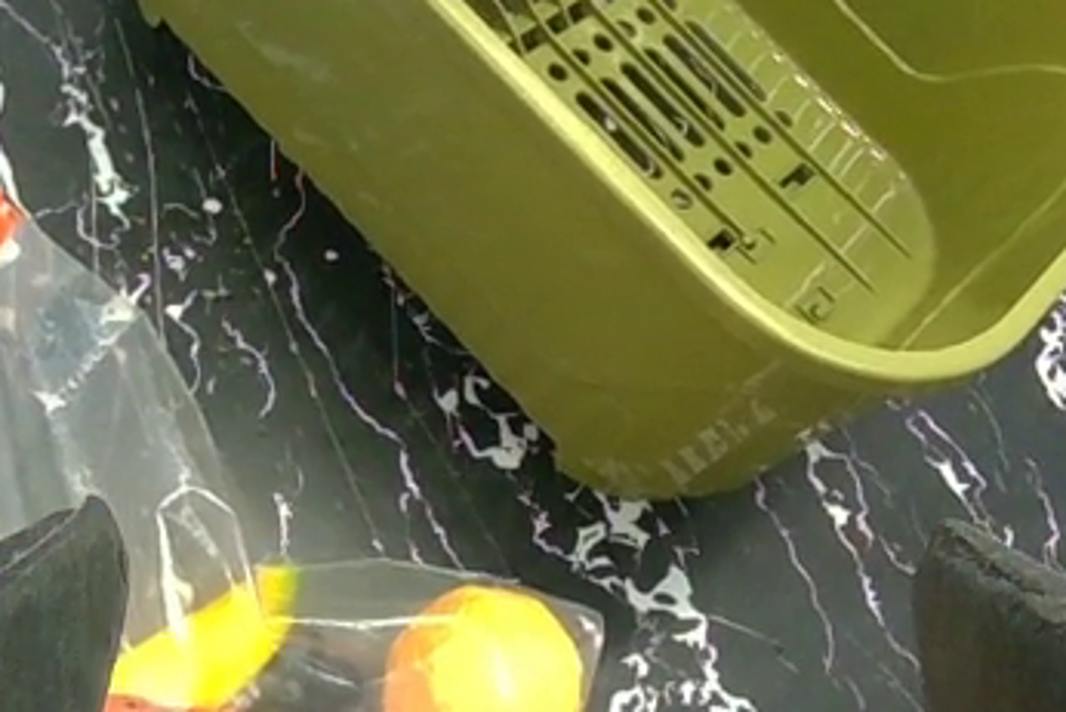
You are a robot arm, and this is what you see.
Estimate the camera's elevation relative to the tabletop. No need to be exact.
Approx. 17 inches
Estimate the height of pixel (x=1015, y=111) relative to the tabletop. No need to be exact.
Approx. 4 inches
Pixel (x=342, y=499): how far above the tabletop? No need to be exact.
Approx. 0 inches
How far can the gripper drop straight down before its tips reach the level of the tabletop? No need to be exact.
Approx. 12 inches
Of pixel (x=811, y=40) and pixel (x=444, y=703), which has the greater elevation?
Pixel (x=444, y=703)
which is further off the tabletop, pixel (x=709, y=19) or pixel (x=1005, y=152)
Pixel (x=1005, y=152)
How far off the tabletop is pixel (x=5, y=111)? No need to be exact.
Approx. 0 inches
